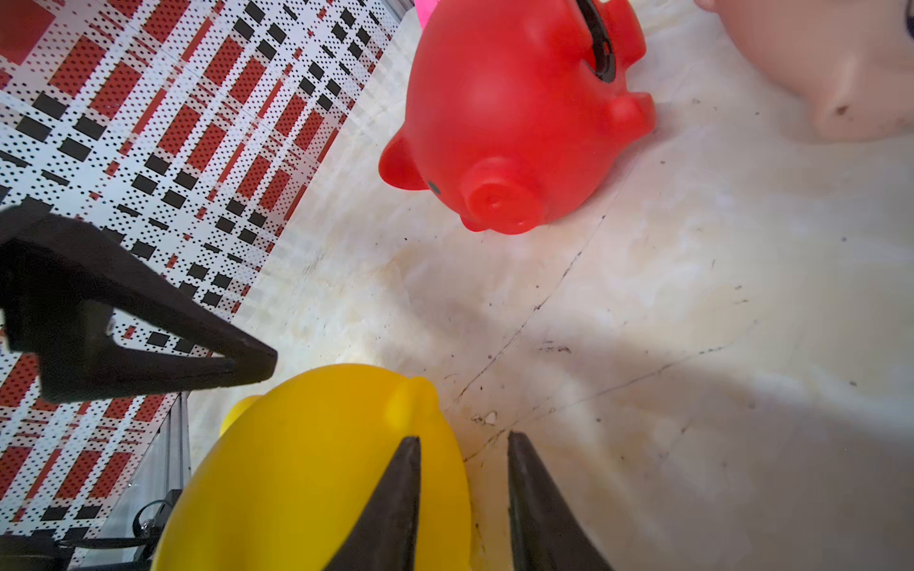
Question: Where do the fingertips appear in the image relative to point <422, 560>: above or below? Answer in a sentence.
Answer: In the image, the fingertips are above point <422, 560>.

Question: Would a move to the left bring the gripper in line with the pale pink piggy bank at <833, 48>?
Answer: nope

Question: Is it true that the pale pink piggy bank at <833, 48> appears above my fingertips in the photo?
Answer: Yep.

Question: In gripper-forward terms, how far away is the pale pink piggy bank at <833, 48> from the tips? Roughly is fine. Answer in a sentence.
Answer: Only counting the approach direction, the pale pink piggy bank at <833, 48> is forward of the fingertip plane by 5 cm.

